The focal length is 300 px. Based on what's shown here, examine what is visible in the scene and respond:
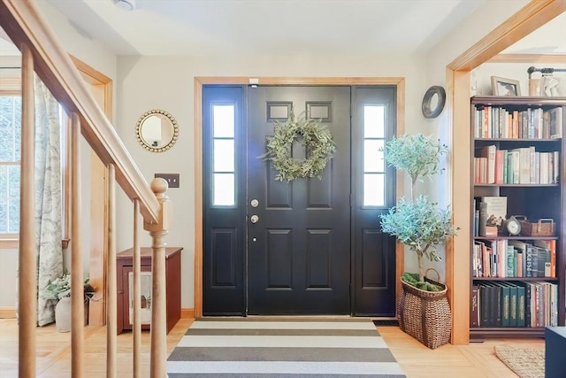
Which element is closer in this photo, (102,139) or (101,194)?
(102,139)

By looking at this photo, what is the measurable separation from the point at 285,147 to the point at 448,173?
1.35 metres

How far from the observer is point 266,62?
2.79 metres

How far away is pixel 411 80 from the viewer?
2.79m

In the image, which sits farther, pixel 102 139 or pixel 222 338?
pixel 222 338

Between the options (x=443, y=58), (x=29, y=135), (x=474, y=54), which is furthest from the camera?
(x=443, y=58)

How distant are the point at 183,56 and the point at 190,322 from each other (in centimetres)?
242

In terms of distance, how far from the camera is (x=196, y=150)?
279 centimetres

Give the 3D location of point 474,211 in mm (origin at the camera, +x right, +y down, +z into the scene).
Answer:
(1514, 175, 2398)

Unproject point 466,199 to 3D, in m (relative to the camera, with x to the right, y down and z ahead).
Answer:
(1.42, 0.08, 2.34)

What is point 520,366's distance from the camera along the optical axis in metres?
2.06

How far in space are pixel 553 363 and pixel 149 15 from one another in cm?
315

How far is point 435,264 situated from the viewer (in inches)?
103

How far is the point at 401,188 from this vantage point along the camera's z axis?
279cm

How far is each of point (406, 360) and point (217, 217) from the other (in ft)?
6.18

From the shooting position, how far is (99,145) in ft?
2.78

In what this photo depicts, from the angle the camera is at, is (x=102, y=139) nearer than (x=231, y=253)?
Yes

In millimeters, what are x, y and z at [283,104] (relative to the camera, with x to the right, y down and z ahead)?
(4, -775, 2797)

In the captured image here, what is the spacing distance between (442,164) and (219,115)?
1.98 metres

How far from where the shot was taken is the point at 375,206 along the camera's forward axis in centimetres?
280

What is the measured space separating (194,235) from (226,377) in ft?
4.11

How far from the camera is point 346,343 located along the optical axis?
7.64 ft

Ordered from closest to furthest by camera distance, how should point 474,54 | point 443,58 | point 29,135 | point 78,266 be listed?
1. point 29,135
2. point 78,266
3. point 474,54
4. point 443,58
